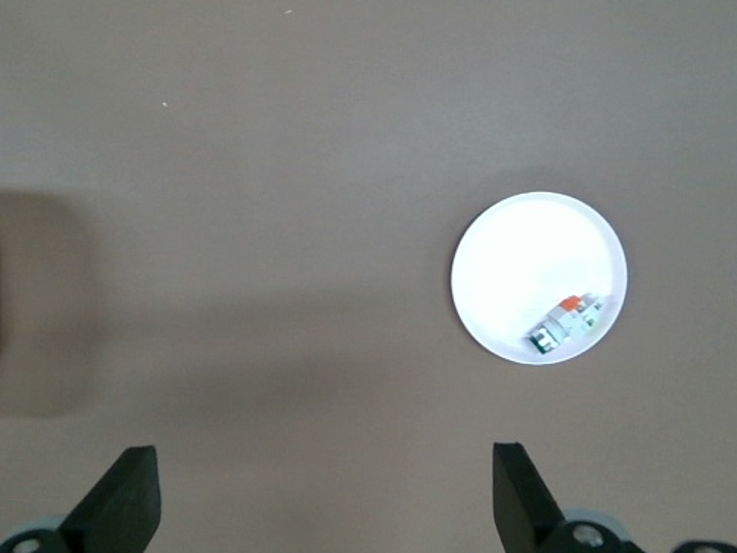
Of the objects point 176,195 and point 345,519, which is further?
point 345,519

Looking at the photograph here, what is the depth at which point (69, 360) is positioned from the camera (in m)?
0.645

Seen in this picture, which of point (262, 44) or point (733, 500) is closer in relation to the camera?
point (262, 44)

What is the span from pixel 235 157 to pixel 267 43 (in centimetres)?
12.8

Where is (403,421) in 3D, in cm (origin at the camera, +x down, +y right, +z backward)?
(16.2, 3.8, -64.6)

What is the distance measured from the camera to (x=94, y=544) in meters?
0.118

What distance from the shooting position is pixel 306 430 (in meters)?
0.649

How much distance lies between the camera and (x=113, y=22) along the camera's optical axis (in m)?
0.598

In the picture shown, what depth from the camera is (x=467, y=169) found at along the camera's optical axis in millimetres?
611

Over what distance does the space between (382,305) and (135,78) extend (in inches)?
14.45

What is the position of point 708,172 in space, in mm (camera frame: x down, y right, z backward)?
(-112, 366, -606)

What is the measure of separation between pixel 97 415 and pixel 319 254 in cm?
31.7

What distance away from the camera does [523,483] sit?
128 mm

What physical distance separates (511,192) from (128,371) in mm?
473

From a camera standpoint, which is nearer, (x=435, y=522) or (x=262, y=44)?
(x=262, y=44)

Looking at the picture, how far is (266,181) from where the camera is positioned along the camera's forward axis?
61.6 centimetres

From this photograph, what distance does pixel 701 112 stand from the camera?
598mm

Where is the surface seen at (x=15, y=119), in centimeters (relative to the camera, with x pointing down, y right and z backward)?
(-17.4, -39.1, -61.2)

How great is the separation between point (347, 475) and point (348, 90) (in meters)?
0.430

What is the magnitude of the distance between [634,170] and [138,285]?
0.559 meters

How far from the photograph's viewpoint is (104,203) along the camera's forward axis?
2.041ft
